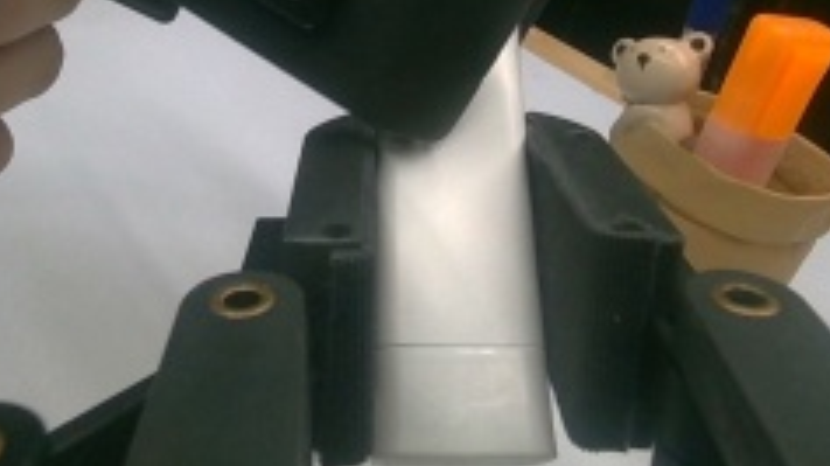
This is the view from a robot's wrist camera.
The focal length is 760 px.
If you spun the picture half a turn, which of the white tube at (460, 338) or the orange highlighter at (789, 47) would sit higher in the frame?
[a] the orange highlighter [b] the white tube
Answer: [b]
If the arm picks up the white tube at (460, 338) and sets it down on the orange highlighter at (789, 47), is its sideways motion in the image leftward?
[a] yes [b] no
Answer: [b]
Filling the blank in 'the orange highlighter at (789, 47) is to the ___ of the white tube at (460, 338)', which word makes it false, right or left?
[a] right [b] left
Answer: [b]
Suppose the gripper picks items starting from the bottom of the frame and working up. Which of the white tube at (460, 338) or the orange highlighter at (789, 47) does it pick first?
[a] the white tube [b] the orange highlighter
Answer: [a]
